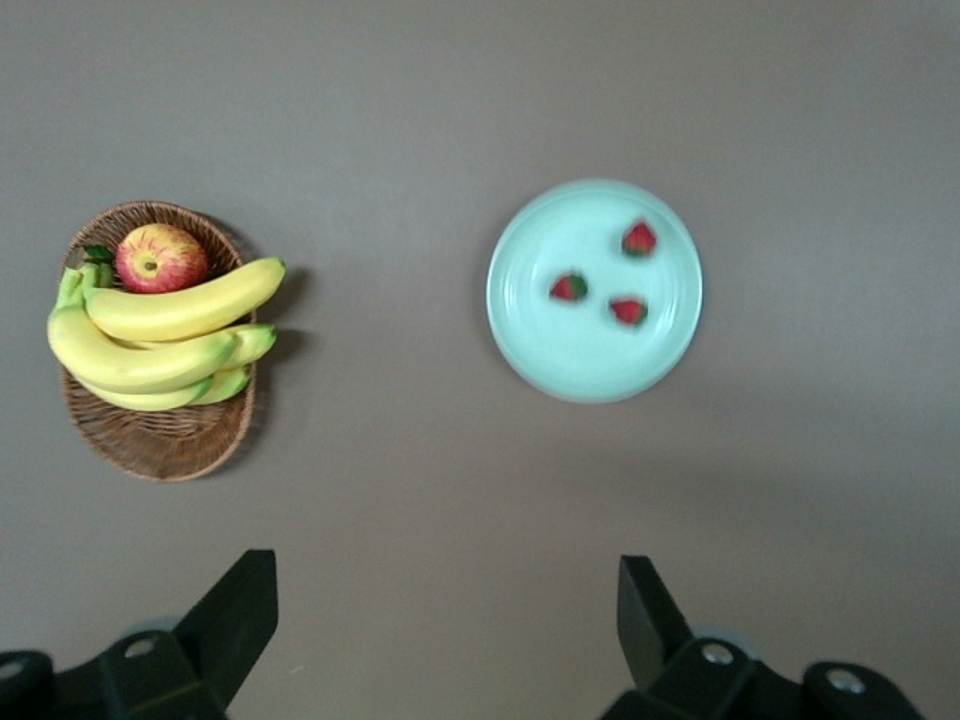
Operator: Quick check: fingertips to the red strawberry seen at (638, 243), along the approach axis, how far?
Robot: 15 inches
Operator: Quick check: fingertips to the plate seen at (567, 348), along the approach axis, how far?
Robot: 16 inches
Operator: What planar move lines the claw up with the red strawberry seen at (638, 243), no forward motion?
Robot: 6 inches right / 6 inches up
